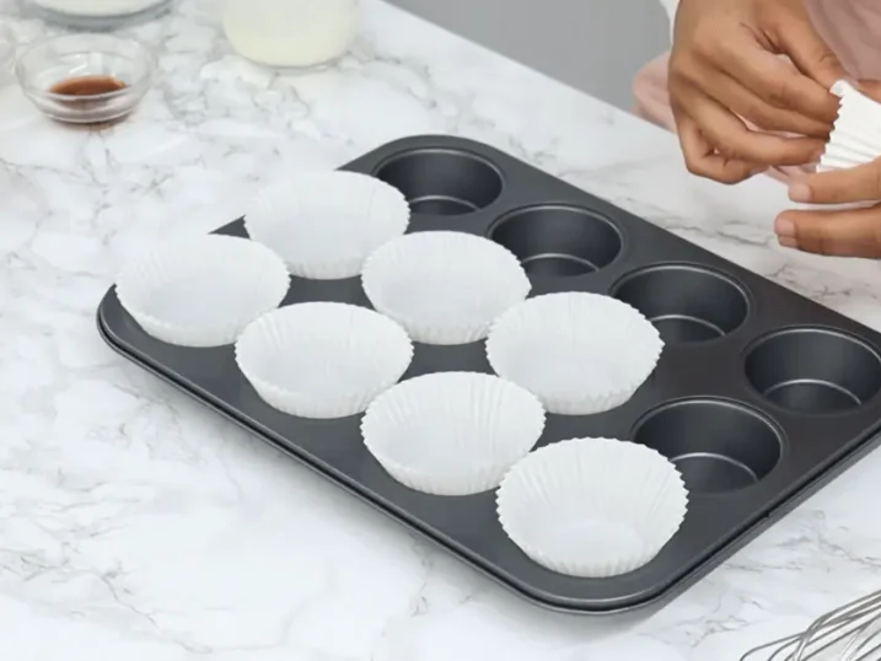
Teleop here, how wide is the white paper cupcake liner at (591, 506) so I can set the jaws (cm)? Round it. I'd say 8 cm.
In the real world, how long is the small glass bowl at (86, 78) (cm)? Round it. 8 cm.
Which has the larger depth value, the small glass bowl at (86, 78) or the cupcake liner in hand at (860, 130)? The small glass bowl lies farther out.
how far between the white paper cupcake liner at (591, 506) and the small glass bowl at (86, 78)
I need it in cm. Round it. My estimate is 45 cm.
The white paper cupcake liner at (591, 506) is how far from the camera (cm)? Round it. It's 104 cm away.
